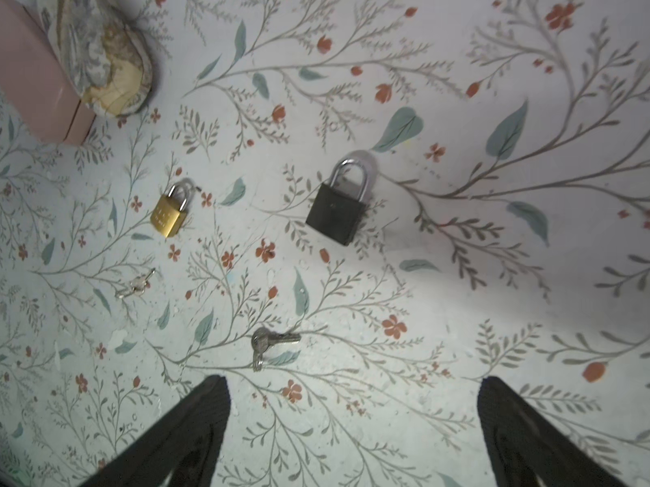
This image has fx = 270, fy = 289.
1. Going 5.2 cm along the direction the fingers point: short of the small key located at (x=266, y=339) still? Return JSON.
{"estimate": true}
2. In the image from the wrist camera, what shift lines the gripper up on the brass padlock located at (x=168, y=214)? In cm, please. No need to be exact. Return JSON. Count right and up as positive.
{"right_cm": -15, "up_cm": 0}
3. Give me the fingertip distance to the black padlock located at (x=336, y=212). In cm, please. No need to be exact. Return JSON.
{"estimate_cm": 10}
